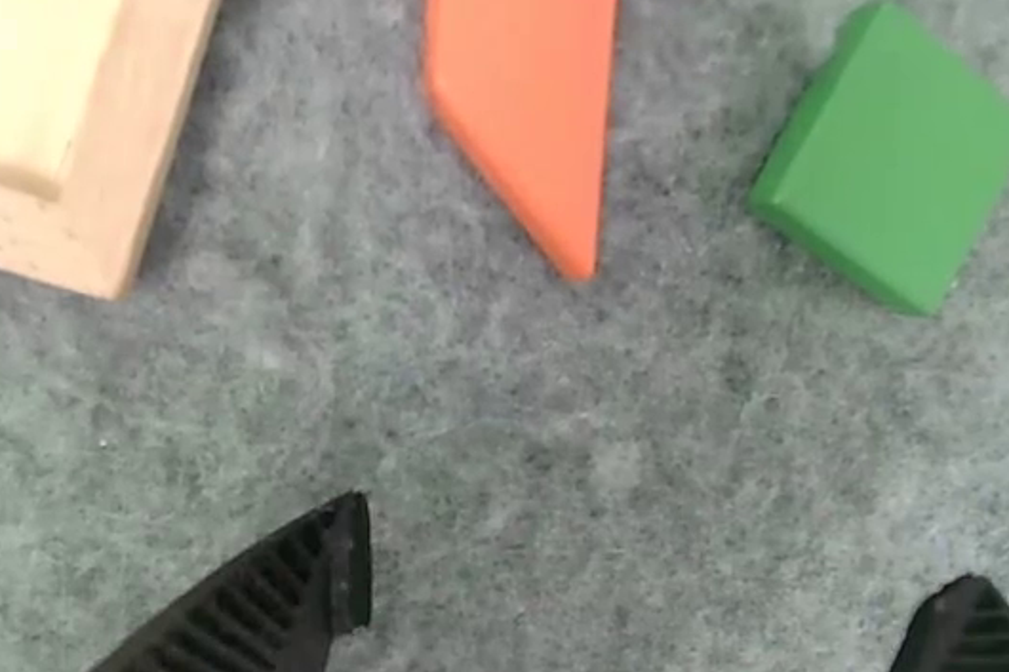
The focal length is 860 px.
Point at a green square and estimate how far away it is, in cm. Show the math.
Pixel: (891, 157)
Opposite edges: (832, 265), (955, 56)
Size in pixels = √((955 - 832)² + (265 - 56)²) = 243 px
Actual size ≈ 3.6 cm
Distance = focal length · actual size / size in pixels = 860 · 3.6 / 243 = 12.7 cm
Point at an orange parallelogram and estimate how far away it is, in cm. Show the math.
Pixel: (528, 61)
Opposite edges: (426, 88), (610, 104)
Size in pixels = √((610 - 426)² + (104 - 88)²) = 185 px
Actual size ≈ 2.6 cm
Distance = focal length · actual size / size in pixels = 860 · 2.6 / 185 = 12.1 cm
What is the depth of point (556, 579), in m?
0.14
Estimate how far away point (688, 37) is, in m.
0.13
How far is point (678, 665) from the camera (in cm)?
14.6
